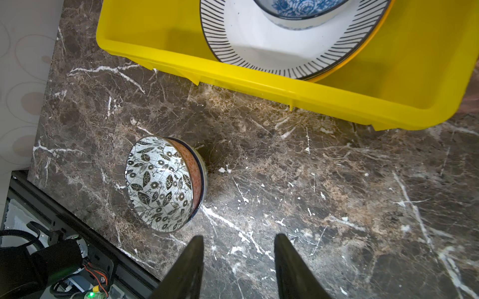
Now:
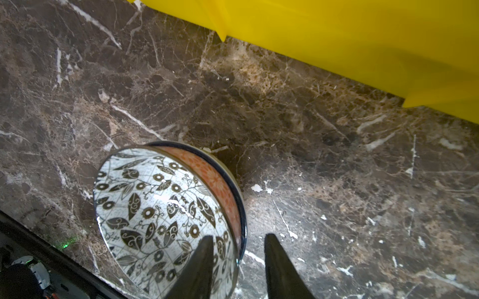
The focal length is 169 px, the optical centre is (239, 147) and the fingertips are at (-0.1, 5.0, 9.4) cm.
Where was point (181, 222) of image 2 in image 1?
[174, 192]
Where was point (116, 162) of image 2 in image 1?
[138, 147]
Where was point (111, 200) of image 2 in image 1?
[134, 172]
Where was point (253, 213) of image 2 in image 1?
[220, 188]
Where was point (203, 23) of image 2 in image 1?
[187, 77]
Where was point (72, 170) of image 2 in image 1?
[110, 170]
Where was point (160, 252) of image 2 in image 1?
[160, 208]
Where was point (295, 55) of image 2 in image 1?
[236, 89]
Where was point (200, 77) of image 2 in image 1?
[188, 105]
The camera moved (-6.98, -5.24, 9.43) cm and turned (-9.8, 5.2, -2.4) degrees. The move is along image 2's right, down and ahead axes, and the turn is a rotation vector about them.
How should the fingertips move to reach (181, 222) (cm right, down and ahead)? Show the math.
In image 1: (174, 192)
Lens distortion: small
Without the rotation = (174, 192) rotated by (9.8, -5.2, 2.4) degrees = (157, 160)
Shift in y = 160 - 222 = -62 px
Pixels from centre = 160 - 147 = 13 px
Depth = (focal length * move down - pixels from centre * move ahead) / shift = (169 * (-5.24) - 13 * 9.43) / (-62) = (-885.56 - 122.59) / (-62) = -1008.15 / (-62) = 16.3 cm
Right of the camera: about -5.5 cm
Down from the camera: about 6.8 cm
From the fingertips = (right, down, depth) - fingertips = (-5.5, 6.8, 16.3) - (-0.1, 5.0, 9.4) = (-5.4, 1.8, 6.9) cm
If I closed now, would that point be between the fingertips? no
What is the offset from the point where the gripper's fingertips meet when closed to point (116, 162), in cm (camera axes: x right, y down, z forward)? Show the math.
In image 1: (138, 147)
Lens distortion: small
Without the rotation = (138, 147) rotated by (9.8, -5.2, 2.4) degrees = (115, 112)
Shift in y = 112 - 162 = -50 px
Pixels from centre = 112 - 147 = -35 px
Depth = (focal length * move down - pixels from centre * move ahead) / shift = (169 * (-5.24) - (-35) * 9.43) / (-50) = (-885.56 - (-330.05)) / (-50) = -555.51 / (-50) = 11.1 cm
Right of the camera = (x - centre x) * depth / focal length = (116 - 239) * 11.1 / 169 = -8.1 cm
Down from the camera = (y - centre y) * depth / focal length = (162 - 147) * 11.1 / 169 = 1.0 cm
From the fingertips = (right, down, depth) - fingertips = (-8.1, 1.0, 11.1) - (-0.1, 5.0, 9.4) = (-8.0, -4.0, 1.7) cm
If I closed now, would that point be between the fingertips? no
